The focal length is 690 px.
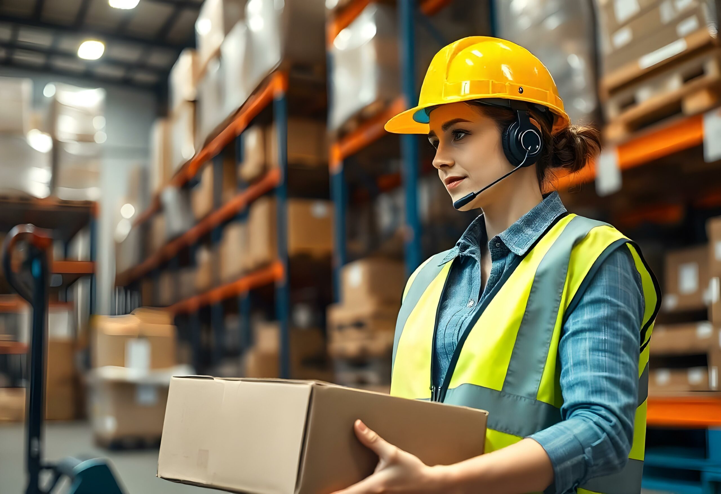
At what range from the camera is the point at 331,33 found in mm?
4789

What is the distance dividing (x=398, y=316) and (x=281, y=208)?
13.1 feet

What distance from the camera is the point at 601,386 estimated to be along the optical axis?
1.06 metres

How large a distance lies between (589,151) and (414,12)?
2.79 m

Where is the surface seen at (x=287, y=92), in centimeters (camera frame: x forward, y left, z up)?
(561, 59, 126)

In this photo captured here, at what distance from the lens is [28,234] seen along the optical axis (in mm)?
2918

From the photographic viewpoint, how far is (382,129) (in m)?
4.14

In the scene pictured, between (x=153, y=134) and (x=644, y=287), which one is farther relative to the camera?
(x=153, y=134)

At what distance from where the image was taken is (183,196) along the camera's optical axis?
8258 mm

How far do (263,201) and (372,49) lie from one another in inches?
78.5

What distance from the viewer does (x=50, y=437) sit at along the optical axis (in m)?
6.96

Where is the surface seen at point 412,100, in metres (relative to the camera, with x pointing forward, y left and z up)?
(3.87, -0.29, 0.82)

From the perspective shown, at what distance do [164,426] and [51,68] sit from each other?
1058 cm

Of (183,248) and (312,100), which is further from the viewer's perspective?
(183,248)

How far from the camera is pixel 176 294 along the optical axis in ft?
27.9

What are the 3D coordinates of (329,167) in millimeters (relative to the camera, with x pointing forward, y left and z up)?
(5711, 253, 658)

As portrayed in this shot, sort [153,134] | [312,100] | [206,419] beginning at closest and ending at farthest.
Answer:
[206,419], [312,100], [153,134]

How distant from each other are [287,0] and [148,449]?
13.4 feet

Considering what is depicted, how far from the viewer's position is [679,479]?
2.65 meters

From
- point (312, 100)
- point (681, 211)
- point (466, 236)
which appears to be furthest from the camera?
point (312, 100)

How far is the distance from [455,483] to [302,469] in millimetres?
222

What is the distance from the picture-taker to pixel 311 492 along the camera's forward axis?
956 millimetres

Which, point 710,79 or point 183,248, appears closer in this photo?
point 710,79
